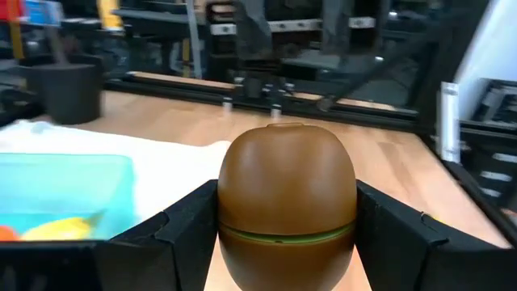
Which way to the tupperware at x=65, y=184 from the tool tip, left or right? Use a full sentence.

In this image, the tupperware at x=65, y=184 sits on the gripper's left.

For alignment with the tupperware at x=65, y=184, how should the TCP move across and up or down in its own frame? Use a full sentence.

In gripper coordinates, pointing the fingers straight at the tupperware at x=65, y=184 calls for a shift of 20.8cm to the left and 6.8cm down.

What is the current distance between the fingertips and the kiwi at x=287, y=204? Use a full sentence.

Right now, the kiwi at x=287, y=204 is 3.3cm from the gripper tips.

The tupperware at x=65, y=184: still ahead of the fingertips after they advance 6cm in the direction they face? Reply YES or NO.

YES

